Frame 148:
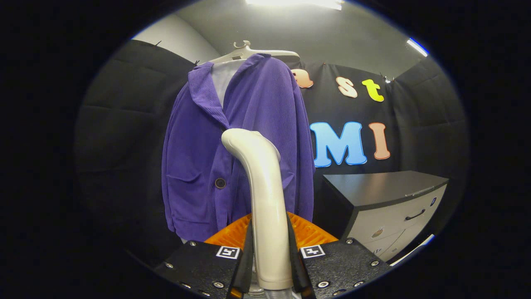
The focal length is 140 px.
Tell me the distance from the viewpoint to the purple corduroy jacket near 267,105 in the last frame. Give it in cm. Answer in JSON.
{"answer_cm": 28.3}
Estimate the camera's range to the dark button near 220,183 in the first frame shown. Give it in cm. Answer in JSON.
{"answer_cm": 24.9}
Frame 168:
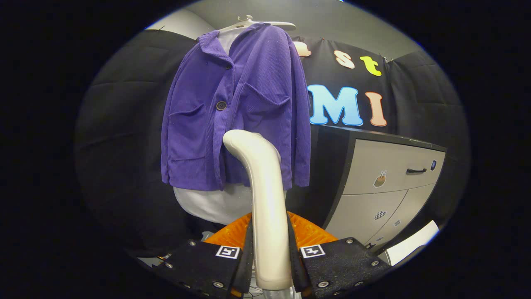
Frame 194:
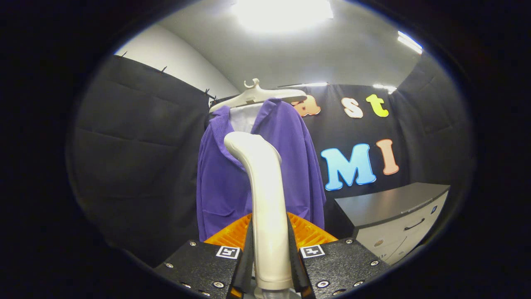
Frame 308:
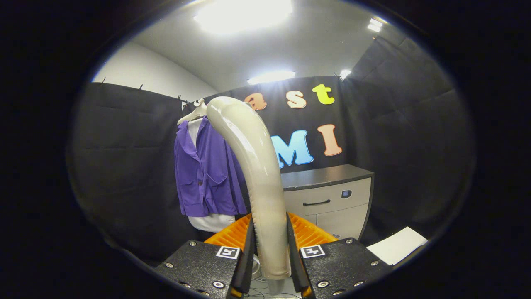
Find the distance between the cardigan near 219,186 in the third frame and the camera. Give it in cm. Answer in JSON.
{"answer_cm": 36.9}
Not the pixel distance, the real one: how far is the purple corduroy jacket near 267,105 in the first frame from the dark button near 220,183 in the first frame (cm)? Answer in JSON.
{"answer_cm": 21.1}
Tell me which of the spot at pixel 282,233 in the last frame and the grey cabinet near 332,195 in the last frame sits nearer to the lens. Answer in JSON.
{"answer": "spot at pixel 282,233 in the last frame"}
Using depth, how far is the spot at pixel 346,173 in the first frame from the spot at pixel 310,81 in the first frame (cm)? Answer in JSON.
{"answer_cm": 79.4}
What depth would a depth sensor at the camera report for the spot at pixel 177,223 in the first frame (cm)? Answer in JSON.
{"answer_cm": 24.0}
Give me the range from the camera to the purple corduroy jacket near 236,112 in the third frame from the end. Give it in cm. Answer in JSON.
{"answer_cm": 25.3}
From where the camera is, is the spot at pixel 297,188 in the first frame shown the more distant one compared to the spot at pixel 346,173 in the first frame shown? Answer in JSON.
{"answer": false}
